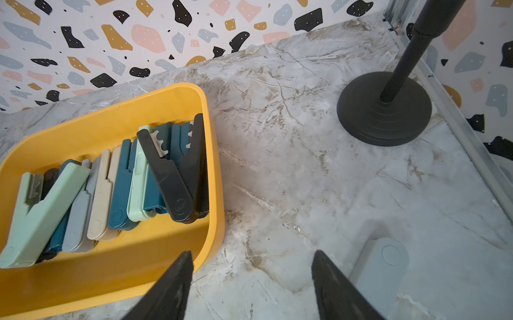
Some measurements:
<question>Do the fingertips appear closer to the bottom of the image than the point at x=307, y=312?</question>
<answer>No.</answer>
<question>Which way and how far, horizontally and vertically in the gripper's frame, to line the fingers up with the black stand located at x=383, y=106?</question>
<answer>In gripper coordinates, pointing the fingers straight at the black stand located at x=383, y=106 calls for a shift of 17.6 centimeters to the right and 3.9 centimeters up.</answer>
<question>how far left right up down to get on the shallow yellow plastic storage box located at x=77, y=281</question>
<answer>It needs 25.3 centimeters to the left and 17.4 centimeters down.</answer>
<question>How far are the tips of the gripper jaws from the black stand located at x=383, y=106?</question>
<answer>26.0 centimeters.</answer>
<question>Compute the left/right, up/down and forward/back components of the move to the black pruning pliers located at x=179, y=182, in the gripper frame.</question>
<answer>In the end effector's own frame, reaching the black pruning pliers located at x=179, y=182 takes a move of 9.2 centimeters to the left, 3.5 centimeters down and 12.1 centimeters forward.</answer>
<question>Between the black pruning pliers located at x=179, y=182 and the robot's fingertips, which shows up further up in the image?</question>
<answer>In the image, the black pruning pliers located at x=179, y=182 appears further up.</answer>
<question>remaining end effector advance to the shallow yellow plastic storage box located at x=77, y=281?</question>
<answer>9.2 centimeters ahead.</answer>
